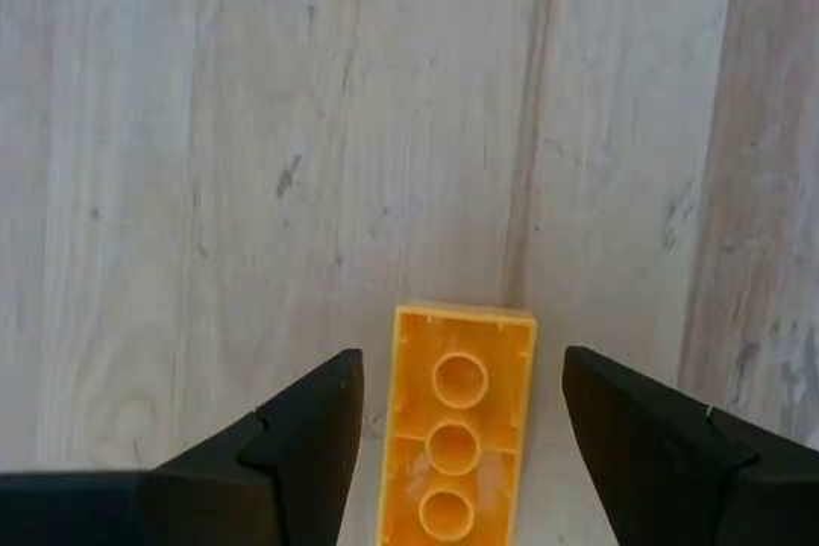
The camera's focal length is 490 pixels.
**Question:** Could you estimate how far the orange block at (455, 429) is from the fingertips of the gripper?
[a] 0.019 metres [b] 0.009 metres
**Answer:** a

